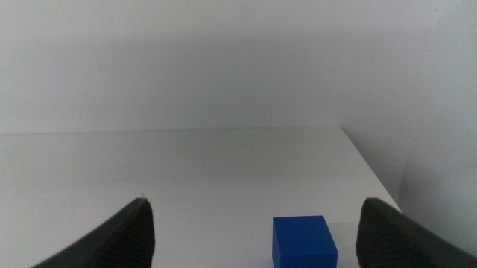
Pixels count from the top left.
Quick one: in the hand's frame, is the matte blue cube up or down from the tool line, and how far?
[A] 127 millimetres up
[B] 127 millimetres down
B
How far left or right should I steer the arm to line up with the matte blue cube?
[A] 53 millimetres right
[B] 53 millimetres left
A
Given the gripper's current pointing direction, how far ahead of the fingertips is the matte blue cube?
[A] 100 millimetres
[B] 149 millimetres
B
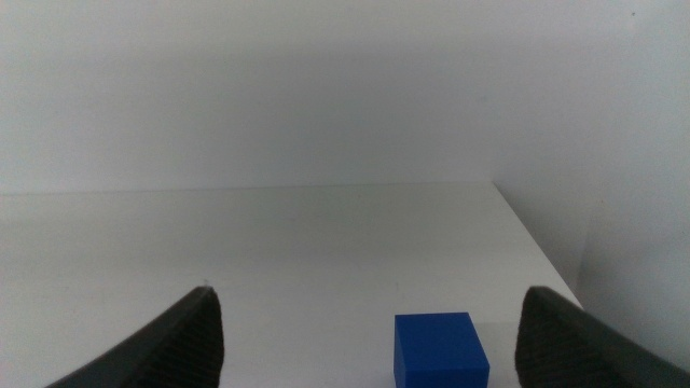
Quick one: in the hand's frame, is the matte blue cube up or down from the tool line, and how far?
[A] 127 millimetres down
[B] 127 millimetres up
A
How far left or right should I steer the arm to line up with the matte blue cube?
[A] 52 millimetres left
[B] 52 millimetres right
B
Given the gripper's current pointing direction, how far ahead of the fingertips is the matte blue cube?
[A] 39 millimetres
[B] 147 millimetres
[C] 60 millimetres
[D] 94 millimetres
B
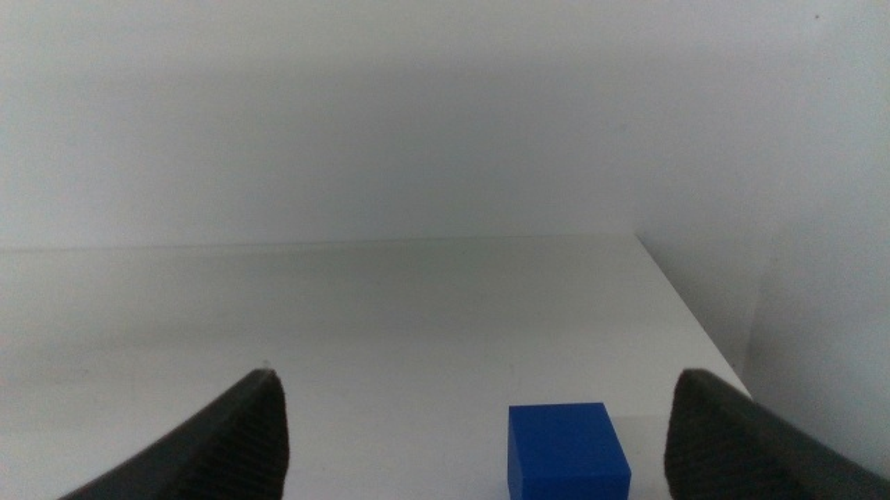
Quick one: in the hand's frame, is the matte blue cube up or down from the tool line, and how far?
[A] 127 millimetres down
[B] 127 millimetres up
A
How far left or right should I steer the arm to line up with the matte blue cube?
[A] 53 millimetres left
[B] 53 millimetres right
B
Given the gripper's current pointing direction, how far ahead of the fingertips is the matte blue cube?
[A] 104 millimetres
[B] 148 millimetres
B
